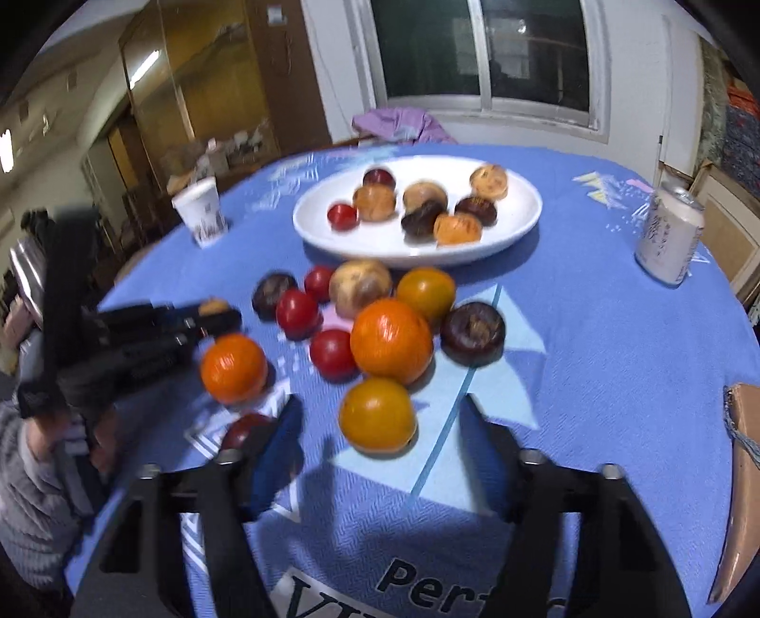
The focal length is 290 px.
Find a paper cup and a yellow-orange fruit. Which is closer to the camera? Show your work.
Paper cup: at (202, 217), depth ≈ 33.4 cm
Yellow-orange fruit: at (378, 415), depth ≈ 12.5 cm
Compare the depths: 12.5 < 33.4
Closer: yellow-orange fruit
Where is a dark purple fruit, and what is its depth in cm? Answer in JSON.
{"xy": [473, 333], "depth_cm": 16.5}
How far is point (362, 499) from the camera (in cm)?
12.6
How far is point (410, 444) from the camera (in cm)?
14.4
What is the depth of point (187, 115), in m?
1.096
